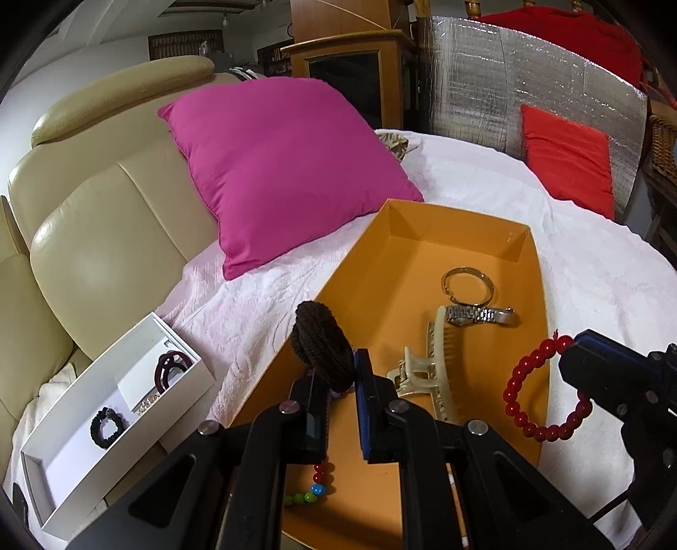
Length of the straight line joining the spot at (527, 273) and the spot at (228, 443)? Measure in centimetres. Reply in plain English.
I get 31.9 centimetres.
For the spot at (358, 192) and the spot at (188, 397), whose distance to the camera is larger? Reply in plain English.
Looks like the spot at (358, 192).
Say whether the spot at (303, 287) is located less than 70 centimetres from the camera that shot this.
yes
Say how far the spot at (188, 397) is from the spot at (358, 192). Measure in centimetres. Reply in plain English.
Somewhere around 36.5 centimetres.
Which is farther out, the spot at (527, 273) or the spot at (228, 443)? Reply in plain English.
The spot at (527, 273) is the more distant one.
